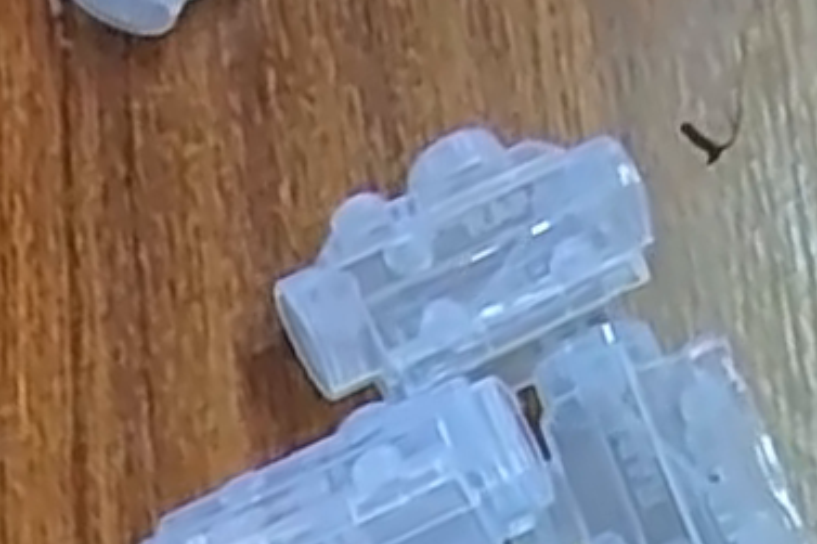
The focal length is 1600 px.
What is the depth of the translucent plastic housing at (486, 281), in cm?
30.1
